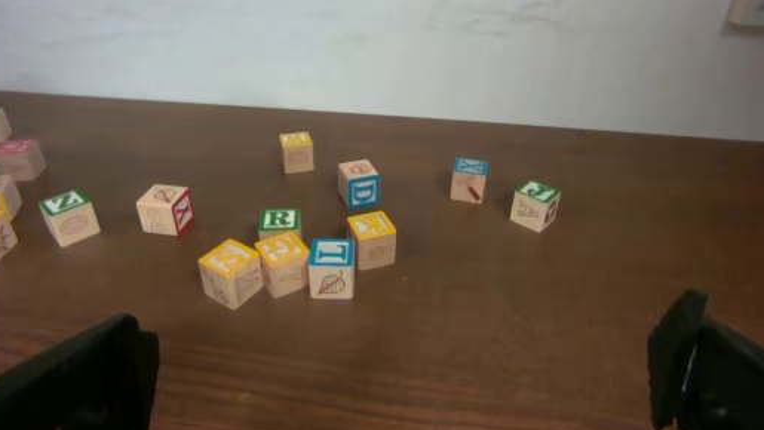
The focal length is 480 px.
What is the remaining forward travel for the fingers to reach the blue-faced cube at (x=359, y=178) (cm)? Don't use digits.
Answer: thirty-two centimetres
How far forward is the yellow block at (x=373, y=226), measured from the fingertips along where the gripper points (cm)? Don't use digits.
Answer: twenty-five centimetres
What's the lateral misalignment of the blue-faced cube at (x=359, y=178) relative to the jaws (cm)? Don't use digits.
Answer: left: two centimetres
